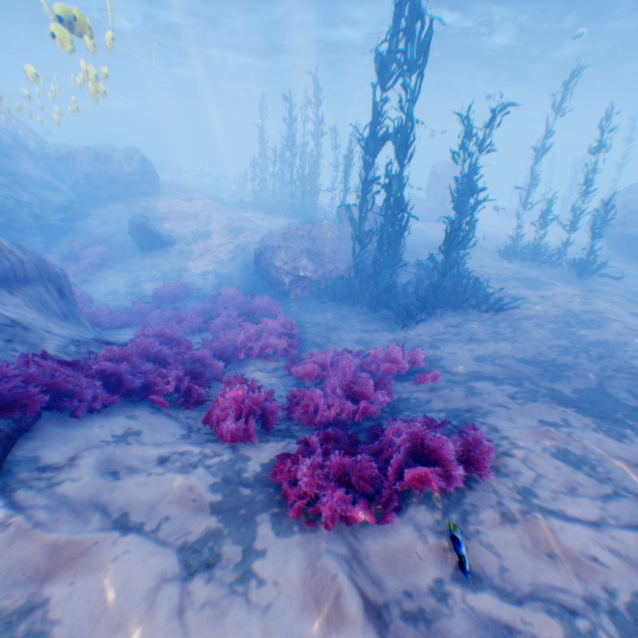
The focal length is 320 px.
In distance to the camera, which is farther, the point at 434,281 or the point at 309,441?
the point at 434,281

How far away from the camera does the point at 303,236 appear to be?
13.3 m

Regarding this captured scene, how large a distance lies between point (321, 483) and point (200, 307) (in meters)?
9.90

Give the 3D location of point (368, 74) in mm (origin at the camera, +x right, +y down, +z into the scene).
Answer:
(5113, -25332, 33465)

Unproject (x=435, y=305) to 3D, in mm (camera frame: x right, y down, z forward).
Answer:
(3460, -378, 9543)

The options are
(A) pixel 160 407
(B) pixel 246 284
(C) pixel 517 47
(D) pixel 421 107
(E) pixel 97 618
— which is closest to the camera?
(E) pixel 97 618

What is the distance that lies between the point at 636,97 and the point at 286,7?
127ft

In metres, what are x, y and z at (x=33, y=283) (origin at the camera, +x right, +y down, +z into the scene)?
(-5.89, -0.72, 6.64)

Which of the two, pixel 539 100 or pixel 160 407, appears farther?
pixel 539 100

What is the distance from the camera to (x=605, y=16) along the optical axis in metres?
19.4

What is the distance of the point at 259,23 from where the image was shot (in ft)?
77.9

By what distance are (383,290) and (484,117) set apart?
178 ft

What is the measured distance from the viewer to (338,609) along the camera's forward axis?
7.46ft

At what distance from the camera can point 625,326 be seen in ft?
26.2

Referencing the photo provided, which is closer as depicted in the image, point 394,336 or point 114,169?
point 394,336

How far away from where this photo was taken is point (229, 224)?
58.5 ft

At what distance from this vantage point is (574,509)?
3192 mm

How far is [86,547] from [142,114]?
9222 cm

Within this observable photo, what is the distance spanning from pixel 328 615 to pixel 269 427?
7.54ft

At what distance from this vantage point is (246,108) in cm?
5608

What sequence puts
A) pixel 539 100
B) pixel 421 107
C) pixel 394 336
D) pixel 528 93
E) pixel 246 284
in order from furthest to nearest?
pixel 421 107
pixel 539 100
pixel 528 93
pixel 246 284
pixel 394 336

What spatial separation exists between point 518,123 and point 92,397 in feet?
221

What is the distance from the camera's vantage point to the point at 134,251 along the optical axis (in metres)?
16.0
